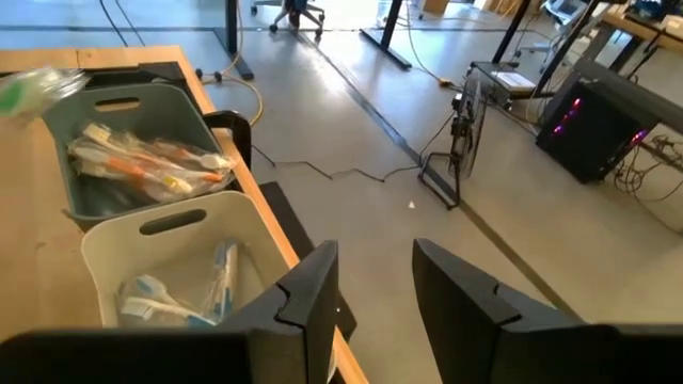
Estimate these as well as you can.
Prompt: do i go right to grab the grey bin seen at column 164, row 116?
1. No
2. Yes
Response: 1. No

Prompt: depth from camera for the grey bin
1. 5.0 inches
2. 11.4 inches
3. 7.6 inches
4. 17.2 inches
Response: 4. 17.2 inches

